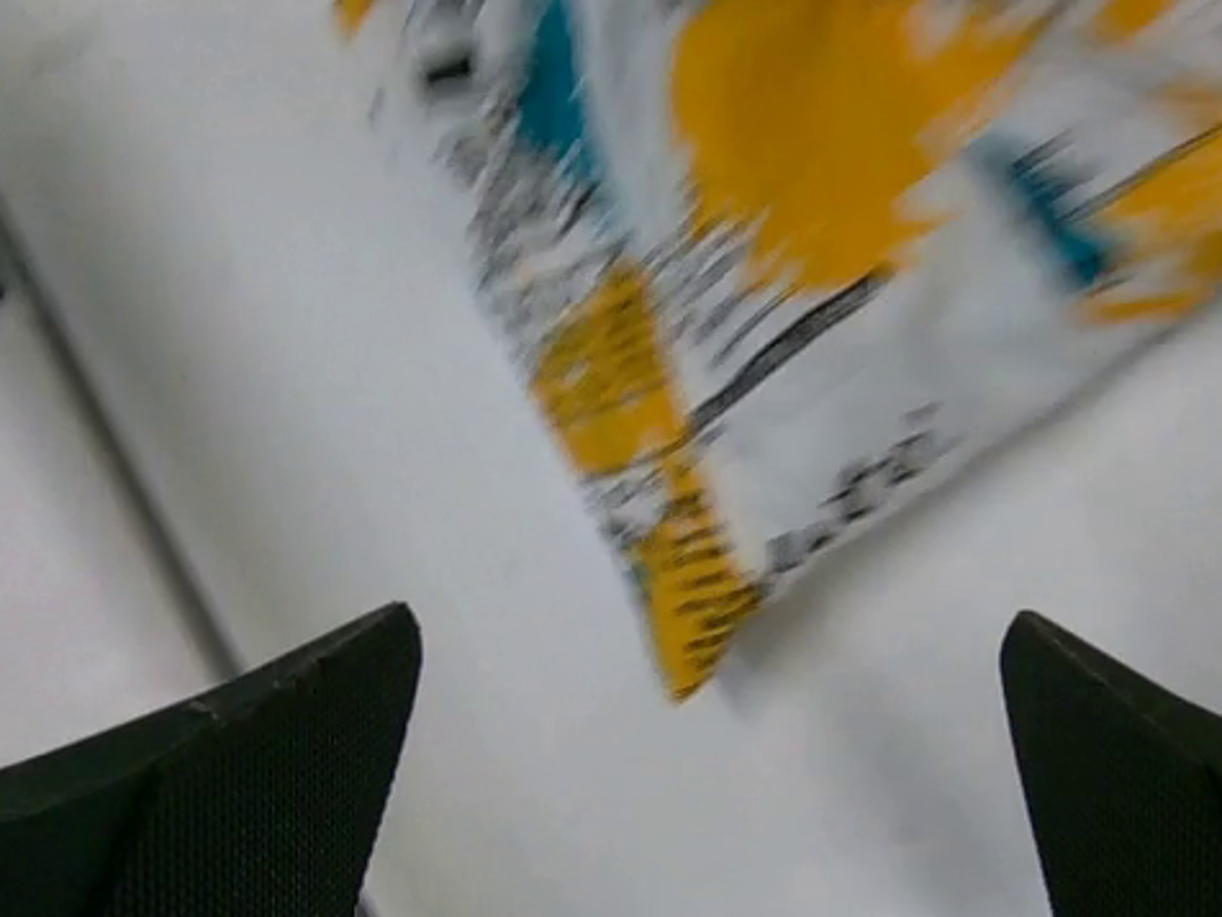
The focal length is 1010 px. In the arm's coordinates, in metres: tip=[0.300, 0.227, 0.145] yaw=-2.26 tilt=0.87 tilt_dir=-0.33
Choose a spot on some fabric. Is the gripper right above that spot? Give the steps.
Fabric: at (822, 175)
Spot straight below the gripper: (923, 538)
Gap right in the image ≈ -0.014 m
Gap up in the image ≈ 0.088 m
Image right, in the arm's axes = (cos(yaw), sin(yaw)) = (cos(-2.26), sin(-2.26)) = (-0.636, -0.772)
Image up, in the arm's axes = (-sin(yaw), cos(yaw)) = (0.772, -0.636)
Move = gap right · image right + gap up · image up = -0.014 · (-0.636, -0.772) + 0.088 · (0.772, -0.636) = (0.077, -0.045) m
Goal = tip + move = (0.300, 0.227) + (0.077, -0.045) = (0.377, 0.182) m
Length of the move = √(0.077² + (-0.045)²) = 0.089 m
Lined up (within 0.02 m)? 0.089 ≥ 0.02, so no
